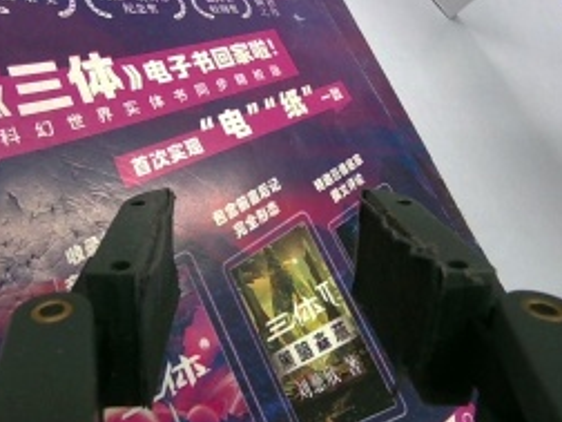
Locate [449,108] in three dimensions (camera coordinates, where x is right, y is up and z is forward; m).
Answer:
(0.099, 0.061, 0.297)

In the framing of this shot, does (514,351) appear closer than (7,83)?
Yes

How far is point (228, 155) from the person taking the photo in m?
0.162

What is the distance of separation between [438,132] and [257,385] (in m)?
0.194

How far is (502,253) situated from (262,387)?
176 mm

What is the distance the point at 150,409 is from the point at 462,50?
31.7cm

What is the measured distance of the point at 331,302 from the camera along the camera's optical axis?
16.2cm

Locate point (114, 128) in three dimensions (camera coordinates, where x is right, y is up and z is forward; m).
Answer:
(-0.050, 0.025, 0.140)

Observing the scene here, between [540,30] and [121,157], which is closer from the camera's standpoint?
[121,157]

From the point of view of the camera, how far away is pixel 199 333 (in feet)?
0.430

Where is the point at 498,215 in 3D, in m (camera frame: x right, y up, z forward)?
(0.117, -0.002, 0.276)

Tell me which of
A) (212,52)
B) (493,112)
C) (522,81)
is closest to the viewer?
(212,52)

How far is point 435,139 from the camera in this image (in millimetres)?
274

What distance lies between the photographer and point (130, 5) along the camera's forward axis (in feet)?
0.535

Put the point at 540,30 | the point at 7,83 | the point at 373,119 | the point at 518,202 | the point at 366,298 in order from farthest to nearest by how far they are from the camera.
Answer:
the point at 540,30
the point at 518,202
the point at 373,119
the point at 7,83
the point at 366,298

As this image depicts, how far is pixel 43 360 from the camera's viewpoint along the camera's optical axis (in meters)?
0.057

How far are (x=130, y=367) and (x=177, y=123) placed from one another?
0.319 ft

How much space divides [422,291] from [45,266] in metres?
0.087

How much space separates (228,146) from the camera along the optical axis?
164 mm

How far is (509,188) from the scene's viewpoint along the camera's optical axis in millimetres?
296

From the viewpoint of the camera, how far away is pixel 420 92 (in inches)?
11.24

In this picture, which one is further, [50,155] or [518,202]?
[518,202]

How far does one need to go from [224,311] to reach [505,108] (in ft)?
0.910
